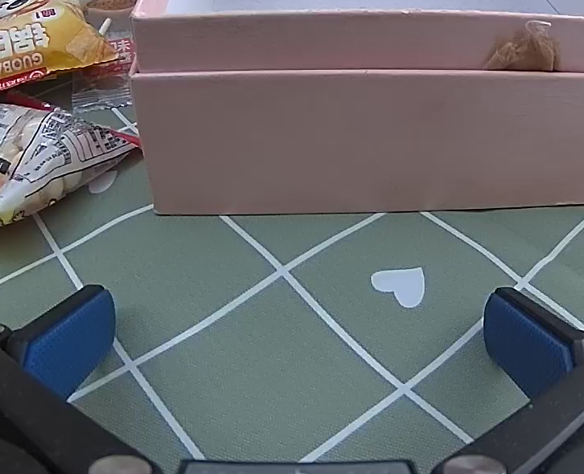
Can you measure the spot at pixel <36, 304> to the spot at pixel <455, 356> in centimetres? My estimate is 11.6cm.
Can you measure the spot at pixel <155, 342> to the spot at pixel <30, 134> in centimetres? My estimate is 9.0cm.
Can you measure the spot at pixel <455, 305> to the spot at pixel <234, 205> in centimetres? My estimate is 7.2cm.
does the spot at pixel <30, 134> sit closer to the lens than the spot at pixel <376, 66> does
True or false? false
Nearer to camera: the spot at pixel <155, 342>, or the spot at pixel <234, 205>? That's the spot at pixel <155, 342>.
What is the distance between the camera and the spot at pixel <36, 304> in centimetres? The spot at pixel <36, 304> sits about 16.2cm away.
